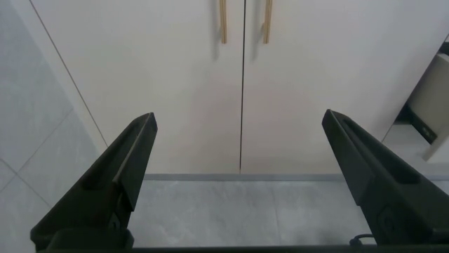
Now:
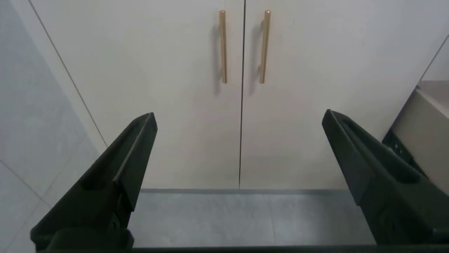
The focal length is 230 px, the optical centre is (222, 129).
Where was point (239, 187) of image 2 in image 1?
[240, 172]
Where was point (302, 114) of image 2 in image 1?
[309, 84]
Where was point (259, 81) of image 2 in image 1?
[262, 43]
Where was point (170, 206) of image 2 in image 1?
[167, 194]
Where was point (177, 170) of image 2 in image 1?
[173, 152]
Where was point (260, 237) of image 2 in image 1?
[263, 225]
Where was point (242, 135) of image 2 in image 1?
[243, 111]
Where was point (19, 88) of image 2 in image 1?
out of view
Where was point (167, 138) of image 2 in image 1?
[161, 113]
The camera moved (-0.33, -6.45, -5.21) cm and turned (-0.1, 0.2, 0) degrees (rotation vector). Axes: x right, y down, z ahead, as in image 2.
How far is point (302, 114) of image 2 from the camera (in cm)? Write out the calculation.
Same point in image 1: (309, 84)
Lens distortion: small
With the camera's turn undone = (309, 84) rotated by (0.1, -0.2, 0) degrees = (308, 84)
Disparity in y = 84 - 114 = -30 px
Pixels from centre = 84 - 129 = -45 px
Depth = (focal length × move down - pixels from centre × move ahead) / disparity = (230 × (-6.45) - (-45) × (-5.21)) / (-30) = (-1483.5 - 234.45) / (-30) = -1717.95 / (-30) = 57.3 cm
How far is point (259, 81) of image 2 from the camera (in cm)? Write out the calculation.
Same point in image 1: (262, 43)
Lens distortion: small
With the camera's turn undone = (262, 43) rotated by (0.1, -0.2, 0) degrees = (261, 43)
Disparity in y = 43 - 81 = -38 px
Pixels from centre = 43 - 129 = -86 px
Depth = (focal length × move down - pixels from centre × move ahead) / disparity = (230 × (-6.45) - (-86) × (-5.21)) / (-38) = (-1483.5 - 448.06) / (-38) = -1931.56 / (-38) = 50.8 cm
